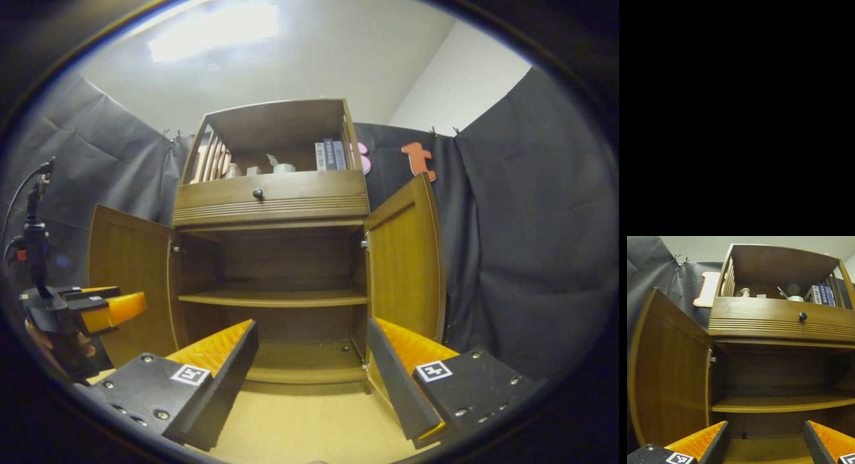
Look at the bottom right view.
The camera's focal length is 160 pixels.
measured depth of the wooden shoe cabinet located at (787, 323):
15.4 inches.
point (760, 375) depth estimate:
27.3 inches.
depth order point (720, 297) vs point (844, 364) - farther:
Point (844, 364).
point (812, 308) z-depth:
15.6 inches.
point (765, 309) distance from viewpoint:
16.0 inches.
point (809, 430) depth from viewpoint:
4.4 inches.
